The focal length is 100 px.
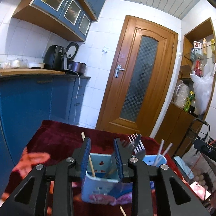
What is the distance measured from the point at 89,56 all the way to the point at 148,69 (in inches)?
33.55

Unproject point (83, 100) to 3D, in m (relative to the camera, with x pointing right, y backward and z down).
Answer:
(-0.374, -1.531, -0.112)

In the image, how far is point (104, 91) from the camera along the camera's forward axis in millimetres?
1452

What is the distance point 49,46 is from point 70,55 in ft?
1.473

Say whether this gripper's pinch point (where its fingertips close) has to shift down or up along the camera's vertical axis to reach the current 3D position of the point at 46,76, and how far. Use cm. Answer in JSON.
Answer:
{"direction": "up", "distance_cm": 26.9}

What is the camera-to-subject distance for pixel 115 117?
1495mm

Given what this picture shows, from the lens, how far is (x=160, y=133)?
1.204 metres

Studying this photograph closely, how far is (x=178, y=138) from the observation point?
822 millimetres

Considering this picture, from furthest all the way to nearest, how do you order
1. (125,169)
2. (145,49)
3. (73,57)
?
(73,57)
(145,49)
(125,169)

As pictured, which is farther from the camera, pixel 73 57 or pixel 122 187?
pixel 73 57

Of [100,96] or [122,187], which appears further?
[100,96]

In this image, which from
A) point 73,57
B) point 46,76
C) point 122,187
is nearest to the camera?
point 122,187

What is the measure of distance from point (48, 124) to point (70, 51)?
1.191 m

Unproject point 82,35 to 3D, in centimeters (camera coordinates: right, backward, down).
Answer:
(-33.6, -114.4, -101.6)

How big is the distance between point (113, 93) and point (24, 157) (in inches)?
51.47

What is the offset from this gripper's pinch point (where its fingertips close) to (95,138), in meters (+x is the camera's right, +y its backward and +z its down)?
(-0.043, -0.276, 0.081)

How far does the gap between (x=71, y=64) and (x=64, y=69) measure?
27.4cm

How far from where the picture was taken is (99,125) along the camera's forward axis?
1567 mm

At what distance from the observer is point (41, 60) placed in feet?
3.176

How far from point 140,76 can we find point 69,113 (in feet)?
3.424

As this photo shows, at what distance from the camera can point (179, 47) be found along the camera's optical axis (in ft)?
3.535

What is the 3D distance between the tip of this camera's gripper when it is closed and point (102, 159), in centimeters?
8.3

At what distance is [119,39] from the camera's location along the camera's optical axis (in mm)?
1206

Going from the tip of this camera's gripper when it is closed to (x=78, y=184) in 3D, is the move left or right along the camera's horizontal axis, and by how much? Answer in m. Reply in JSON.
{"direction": "left", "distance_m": 0.066}

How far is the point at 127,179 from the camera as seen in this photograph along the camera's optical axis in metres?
0.061

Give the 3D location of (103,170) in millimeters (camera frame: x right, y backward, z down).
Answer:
(-8, -194, 135)
